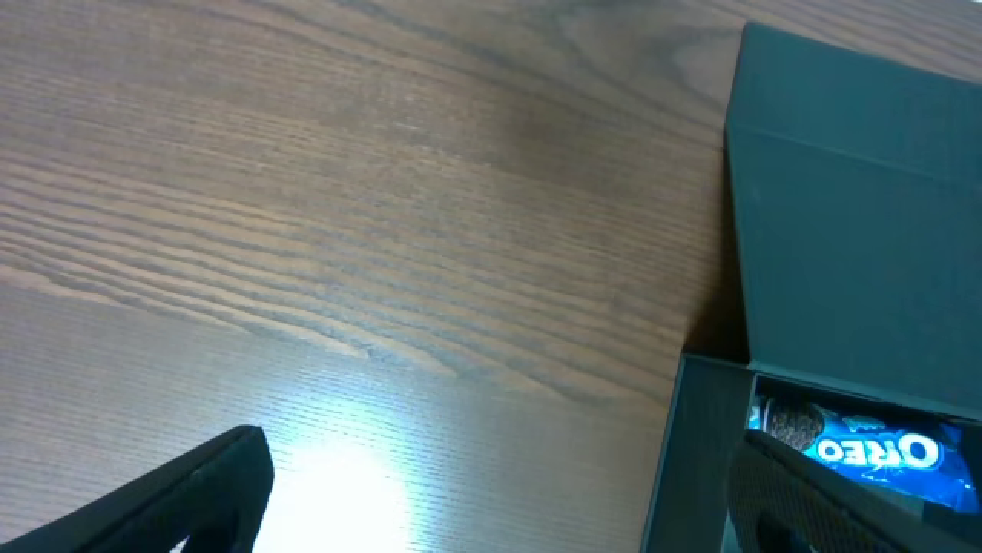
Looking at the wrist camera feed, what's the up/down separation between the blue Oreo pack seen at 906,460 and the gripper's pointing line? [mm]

Nudge it 168mm down.

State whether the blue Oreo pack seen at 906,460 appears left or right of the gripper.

The blue Oreo pack seen at 906,460? right.

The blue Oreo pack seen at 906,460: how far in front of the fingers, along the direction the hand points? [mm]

Still 158mm.

